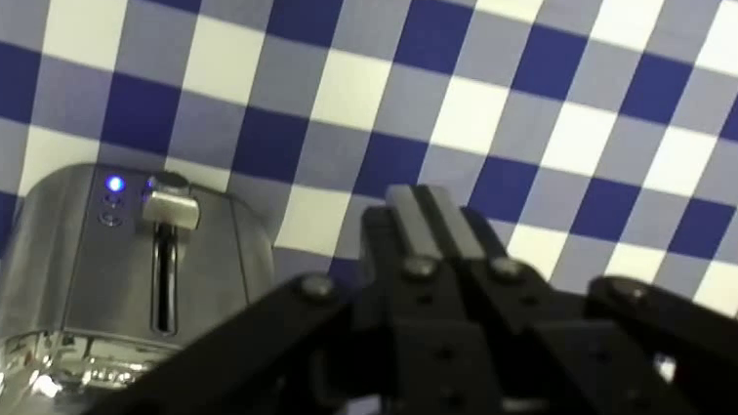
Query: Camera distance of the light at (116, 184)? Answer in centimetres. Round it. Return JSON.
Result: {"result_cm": 38}
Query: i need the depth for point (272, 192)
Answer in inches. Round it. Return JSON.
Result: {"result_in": 17}
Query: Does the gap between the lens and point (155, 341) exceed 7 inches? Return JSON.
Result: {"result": true}
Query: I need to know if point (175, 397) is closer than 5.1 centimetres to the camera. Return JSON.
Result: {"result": false}
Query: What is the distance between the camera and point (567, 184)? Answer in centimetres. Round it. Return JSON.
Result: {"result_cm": 50}
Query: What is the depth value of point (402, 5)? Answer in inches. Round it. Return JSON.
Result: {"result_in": 17}
